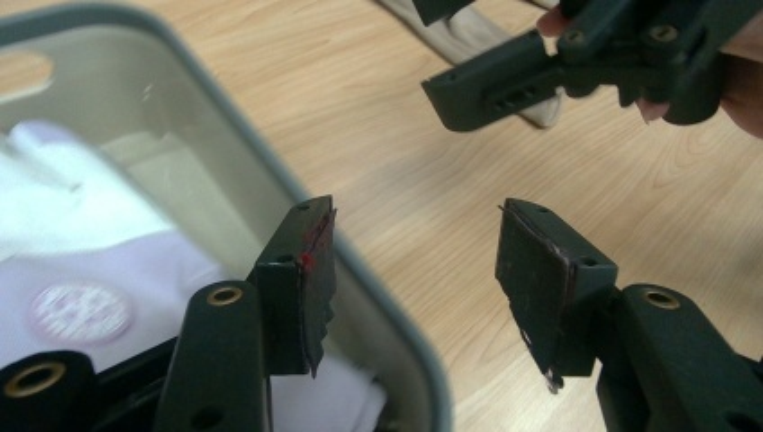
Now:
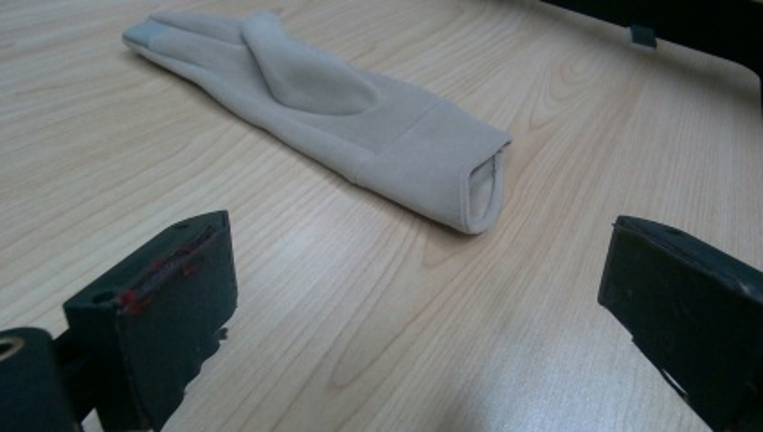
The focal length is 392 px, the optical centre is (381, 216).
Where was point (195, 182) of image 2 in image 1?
[455, 179]
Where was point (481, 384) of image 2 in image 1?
hidden
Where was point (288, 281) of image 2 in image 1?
hidden
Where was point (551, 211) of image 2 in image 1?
[653, 250]
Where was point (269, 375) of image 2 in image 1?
[503, 298]
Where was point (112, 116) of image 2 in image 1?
[401, 117]
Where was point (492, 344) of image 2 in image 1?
hidden
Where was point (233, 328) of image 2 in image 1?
[486, 271]
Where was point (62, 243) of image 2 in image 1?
[398, 202]
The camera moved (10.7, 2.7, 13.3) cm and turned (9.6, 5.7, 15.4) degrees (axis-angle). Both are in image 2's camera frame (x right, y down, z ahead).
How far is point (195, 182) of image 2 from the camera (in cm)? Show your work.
Match in image 1: (455, 179)
Lens distortion: small
Without the rotation = (455, 179) rotated by (-9.6, -5.7, -15.4) degrees = (412, 231)
Shift in x = 412 - 195 = 217 px
Pixels from centre = 412 - 381 = 31 px
Depth = (focal length · move right - pixels from centre · move ahead) / shift = (392 · 10.7 - 31 · 13.3) / 217 = (4194.4 - 412.3) / 217 = 3782.1 / 217 = 17.4 cm
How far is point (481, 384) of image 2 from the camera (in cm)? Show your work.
Match in image 1: hidden, so can't triangulate
Depth by eye ≈ 12.6 cm
